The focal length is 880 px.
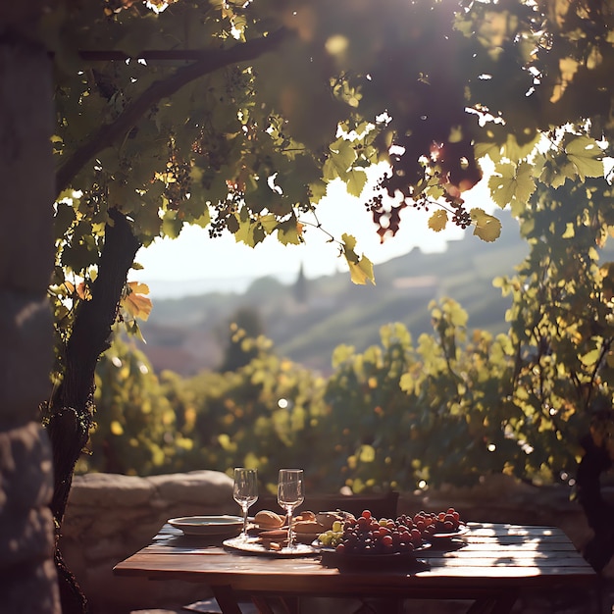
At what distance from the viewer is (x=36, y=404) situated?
1420 mm

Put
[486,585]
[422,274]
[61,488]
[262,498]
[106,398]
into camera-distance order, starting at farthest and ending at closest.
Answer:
1. [422,274]
2. [106,398]
3. [262,498]
4. [61,488]
5. [486,585]

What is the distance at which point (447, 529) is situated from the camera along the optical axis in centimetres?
274

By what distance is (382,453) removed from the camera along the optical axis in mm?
5105

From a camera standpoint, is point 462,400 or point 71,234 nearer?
point 71,234

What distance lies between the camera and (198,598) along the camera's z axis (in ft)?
13.1

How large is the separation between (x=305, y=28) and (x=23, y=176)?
0.60 metres

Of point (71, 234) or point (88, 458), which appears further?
point (88, 458)

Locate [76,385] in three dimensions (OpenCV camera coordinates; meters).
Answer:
(-0.69, 0.24, 2.62)

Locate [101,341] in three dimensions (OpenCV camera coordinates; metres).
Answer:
(-0.62, 0.11, 2.65)

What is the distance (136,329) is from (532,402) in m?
2.12

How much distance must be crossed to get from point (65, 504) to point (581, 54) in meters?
1.86

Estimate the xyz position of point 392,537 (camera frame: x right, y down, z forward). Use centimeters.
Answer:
(23, 63, 238)

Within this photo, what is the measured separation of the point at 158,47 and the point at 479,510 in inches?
116

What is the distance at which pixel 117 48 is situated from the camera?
174 centimetres

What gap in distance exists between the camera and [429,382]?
4914 millimetres

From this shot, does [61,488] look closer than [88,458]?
Yes

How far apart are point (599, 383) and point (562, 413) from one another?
25cm

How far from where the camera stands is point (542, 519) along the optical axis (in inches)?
160

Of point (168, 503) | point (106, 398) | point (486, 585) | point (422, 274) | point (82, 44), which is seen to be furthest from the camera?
point (422, 274)

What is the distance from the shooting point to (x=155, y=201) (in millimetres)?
2414

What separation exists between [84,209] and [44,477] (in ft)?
4.25

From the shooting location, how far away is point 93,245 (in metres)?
2.72
